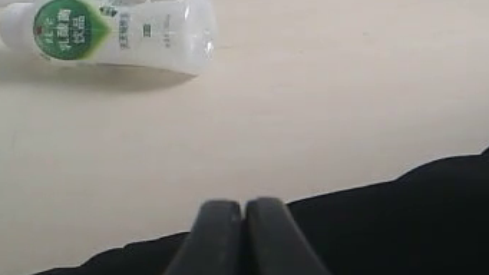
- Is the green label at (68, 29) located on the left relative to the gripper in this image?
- Yes.
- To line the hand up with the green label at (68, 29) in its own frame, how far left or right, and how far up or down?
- Left by 11.9 cm, down by 8.8 cm.
